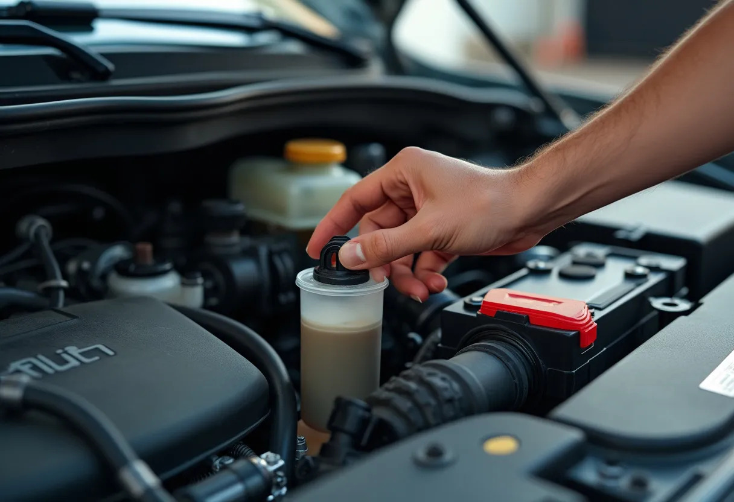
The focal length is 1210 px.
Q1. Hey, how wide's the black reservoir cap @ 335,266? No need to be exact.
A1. about 36 mm

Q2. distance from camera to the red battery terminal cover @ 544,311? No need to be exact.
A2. about 808 mm

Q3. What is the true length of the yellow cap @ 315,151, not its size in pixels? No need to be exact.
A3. about 53 mm

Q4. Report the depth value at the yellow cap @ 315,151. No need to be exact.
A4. about 1068 mm

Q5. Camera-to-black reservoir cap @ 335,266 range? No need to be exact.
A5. about 837 mm

